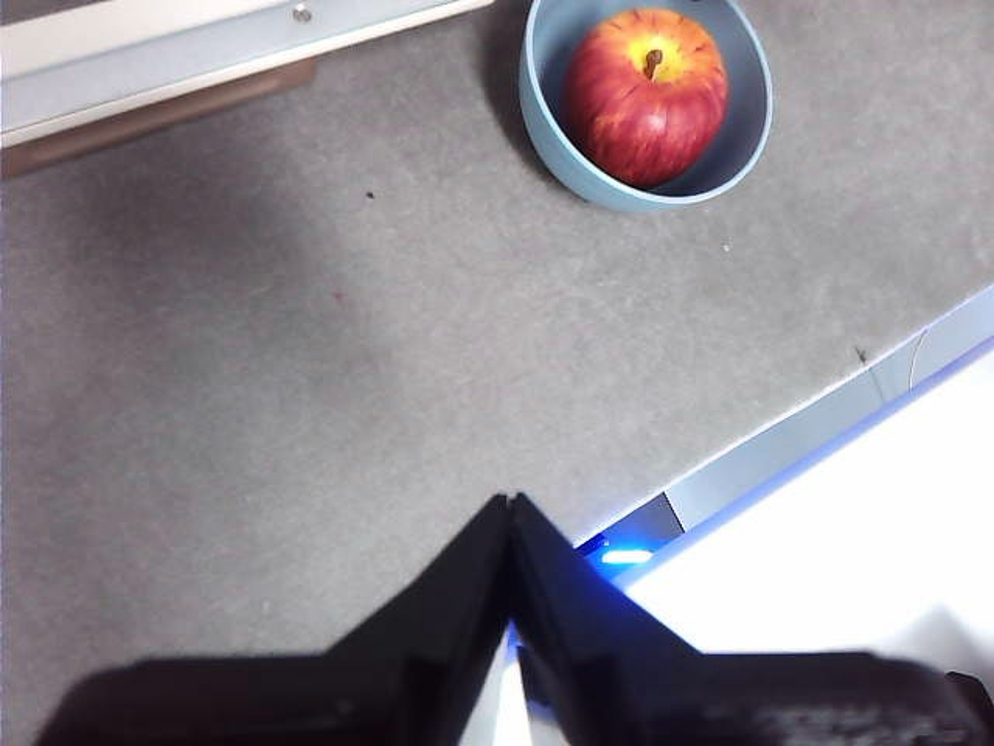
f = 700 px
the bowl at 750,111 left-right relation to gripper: right
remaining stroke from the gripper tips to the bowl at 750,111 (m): 0.24
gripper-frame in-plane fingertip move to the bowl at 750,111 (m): right by 0.11, up by 0.07
